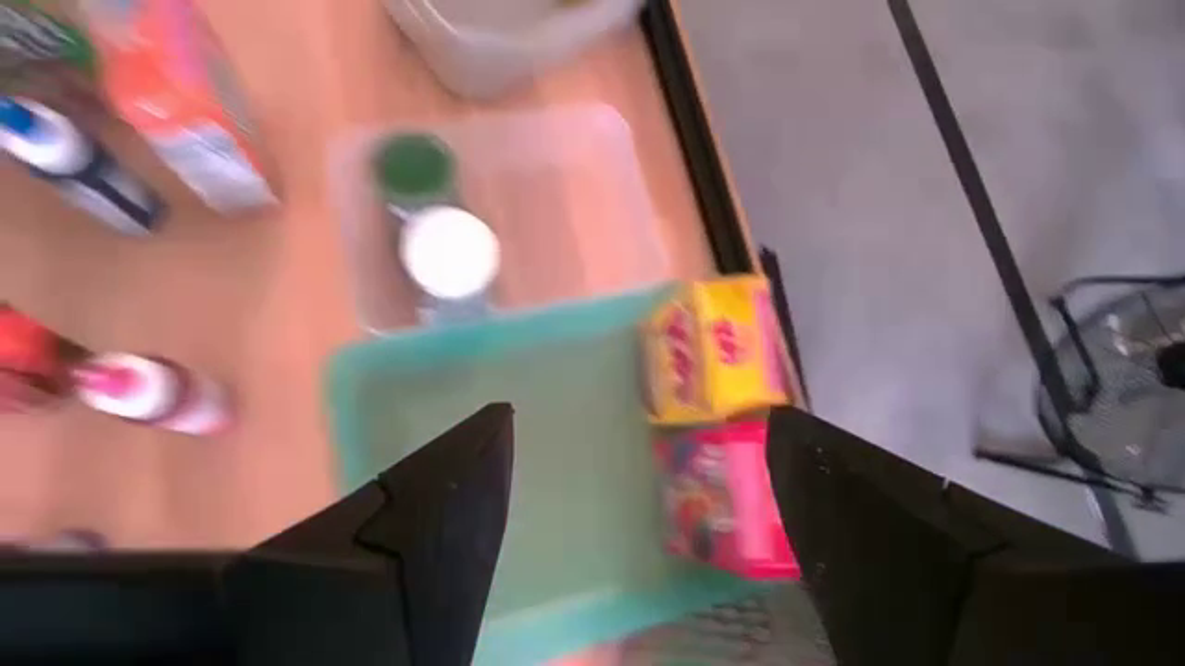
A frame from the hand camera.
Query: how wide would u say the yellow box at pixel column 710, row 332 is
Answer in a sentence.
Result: From the image, the width of the yellow box at pixel column 710, row 332 is estimated at 7.1 centimeters.
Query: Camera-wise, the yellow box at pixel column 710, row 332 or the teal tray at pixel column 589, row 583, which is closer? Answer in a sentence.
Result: The yellow box at pixel column 710, row 332 and the teal tray at pixel column 589, row 583 differ in depth, and the closer of them is the yellow box.
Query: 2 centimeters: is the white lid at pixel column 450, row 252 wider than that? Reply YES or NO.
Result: YES.
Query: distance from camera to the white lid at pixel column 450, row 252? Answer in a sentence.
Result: Seen from the camera, the white lid at pixel column 450, row 252 lies at a depth of 30.4 centimeters.
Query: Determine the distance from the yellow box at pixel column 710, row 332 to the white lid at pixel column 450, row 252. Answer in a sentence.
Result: Taking depth into account, the yellow box at pixel column 710, row 332 and the white lid at pixel column 450, row 252 are 13.8 centimeters apart.
